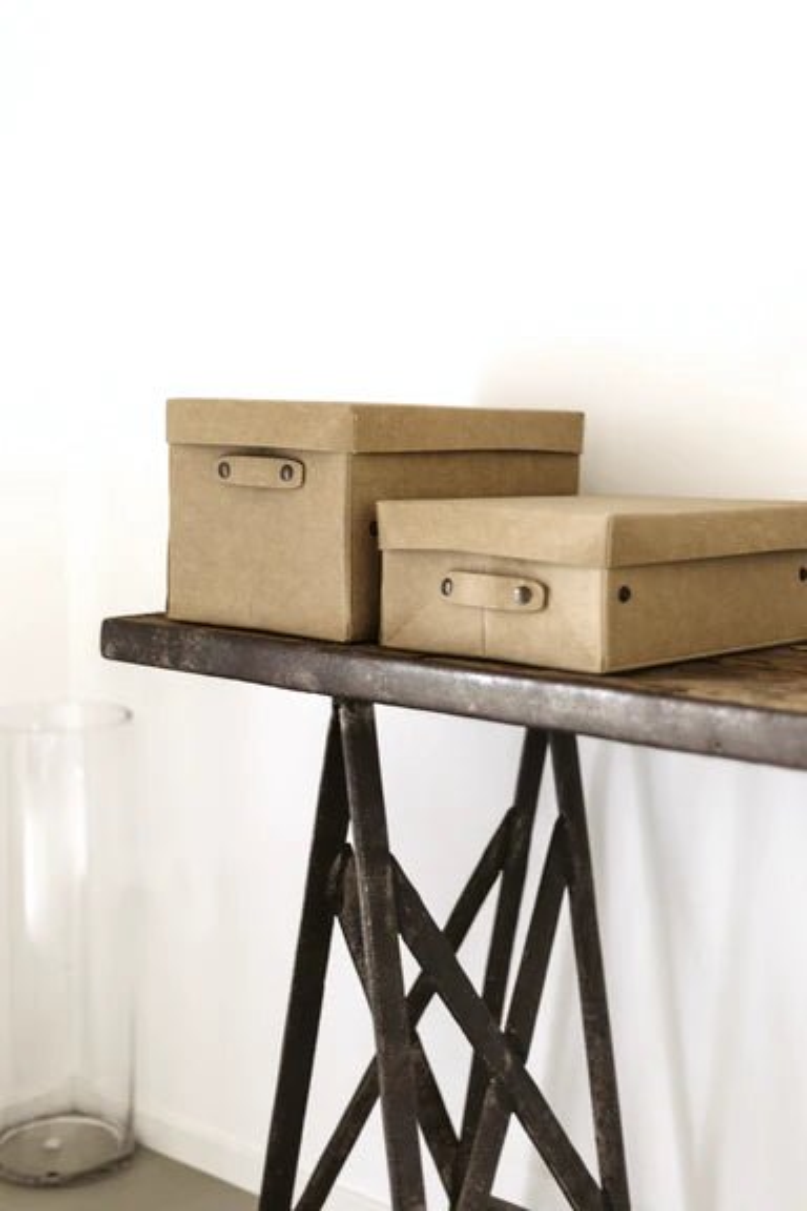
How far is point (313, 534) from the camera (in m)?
2.224
